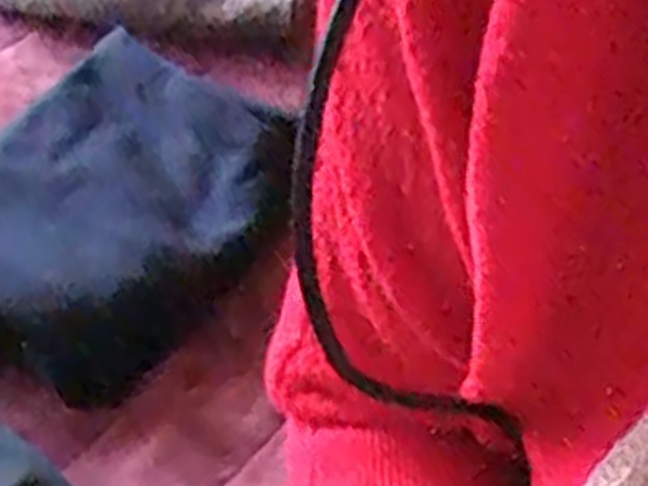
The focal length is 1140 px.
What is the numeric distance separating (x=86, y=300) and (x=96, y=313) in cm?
1.7

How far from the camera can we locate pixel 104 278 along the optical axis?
0.83 metres

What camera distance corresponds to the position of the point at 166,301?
816 millimetres

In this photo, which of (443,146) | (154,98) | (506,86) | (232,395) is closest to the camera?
(506,86)

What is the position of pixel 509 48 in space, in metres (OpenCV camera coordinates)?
(0.040, -0.042, 0.245)

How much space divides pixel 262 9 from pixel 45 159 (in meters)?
0.22

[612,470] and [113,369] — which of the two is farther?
[113,369]

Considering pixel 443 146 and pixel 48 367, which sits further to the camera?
pixel 48 367

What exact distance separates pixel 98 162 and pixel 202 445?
0.25m

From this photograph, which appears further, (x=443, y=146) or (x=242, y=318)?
(x=242, y=318)

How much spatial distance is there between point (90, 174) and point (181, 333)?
0.15m

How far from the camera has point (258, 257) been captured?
82.0cm

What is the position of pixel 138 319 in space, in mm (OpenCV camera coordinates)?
(-132, 55, 810)

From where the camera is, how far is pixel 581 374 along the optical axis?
1.036ft

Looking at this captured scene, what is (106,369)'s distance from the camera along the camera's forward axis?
79.7 centimetres

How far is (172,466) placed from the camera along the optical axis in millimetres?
743

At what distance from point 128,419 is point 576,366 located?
0.52 meters

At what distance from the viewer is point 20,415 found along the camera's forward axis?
770 mm

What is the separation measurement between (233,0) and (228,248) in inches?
9.78

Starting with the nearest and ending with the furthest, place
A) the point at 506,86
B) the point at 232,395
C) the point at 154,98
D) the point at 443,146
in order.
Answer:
the point at 506,86 → the point at 443,146 → the point at 232,395 → the point at 154,98

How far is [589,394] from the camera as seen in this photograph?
1.056 feet

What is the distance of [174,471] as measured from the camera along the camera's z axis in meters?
0.74

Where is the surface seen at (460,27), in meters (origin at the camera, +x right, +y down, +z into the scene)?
(0.031, -0.050, 0.262)
